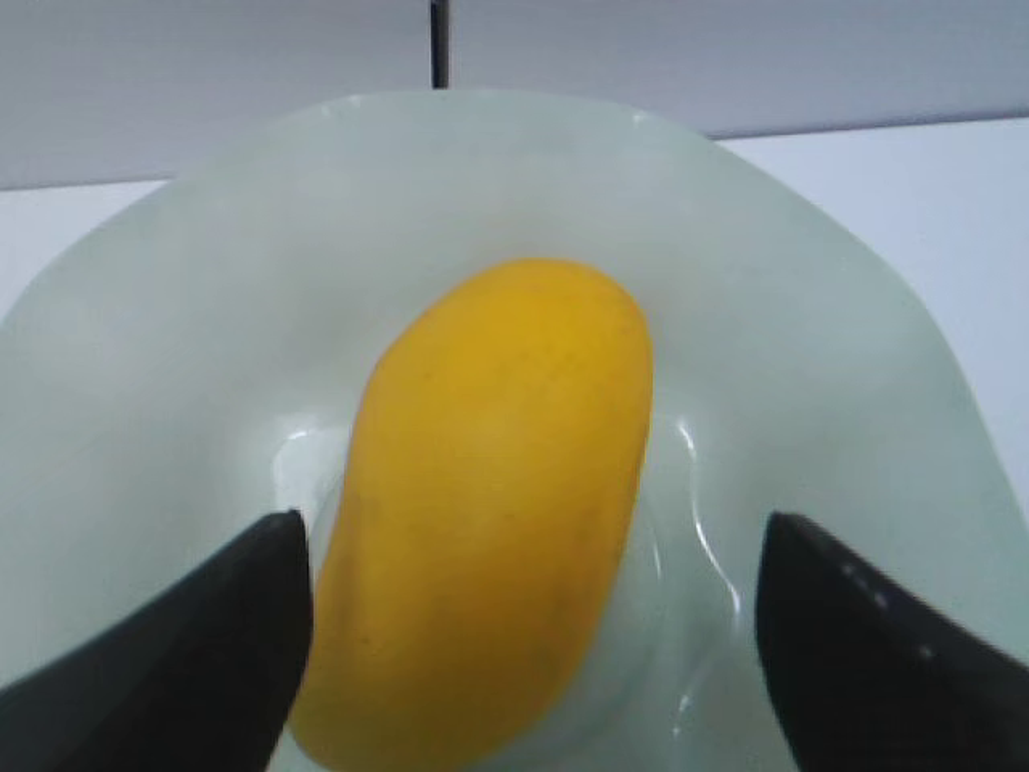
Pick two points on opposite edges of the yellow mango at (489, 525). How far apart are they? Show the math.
Actual span ≈ 6.0 cm
Opposite edges: (343, 491), (620, 556)
Span in pixels = √((620 - 343)² + (556 - 491)²) = 285 px
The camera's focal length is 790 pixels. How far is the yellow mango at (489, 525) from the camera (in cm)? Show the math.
Distance from the camera = focal length · actual span / span in pixels = 790 · 6.0 / 285 = 16.6 cm
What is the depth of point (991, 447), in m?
0.22
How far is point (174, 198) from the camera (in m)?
0.17
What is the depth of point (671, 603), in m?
0.20
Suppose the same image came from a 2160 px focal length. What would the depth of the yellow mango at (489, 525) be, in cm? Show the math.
Distance from the camera = focal length · actual span / span in pixels = 2160 · 6.0 / 285 = 45.5 cm
